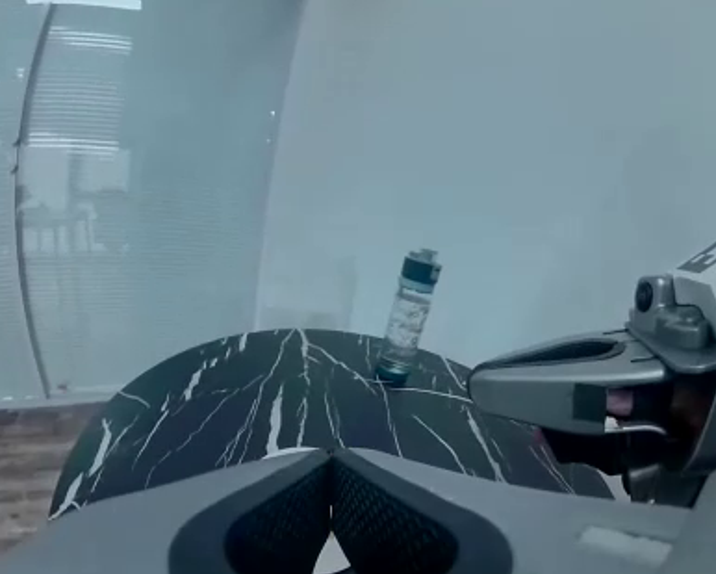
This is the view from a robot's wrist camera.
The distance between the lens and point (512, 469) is 0.345 meters.
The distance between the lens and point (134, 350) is 1.051 meters.
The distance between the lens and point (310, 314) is 1.164 meters.
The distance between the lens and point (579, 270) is 0.559 meters.
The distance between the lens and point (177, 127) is 0.932 meters.
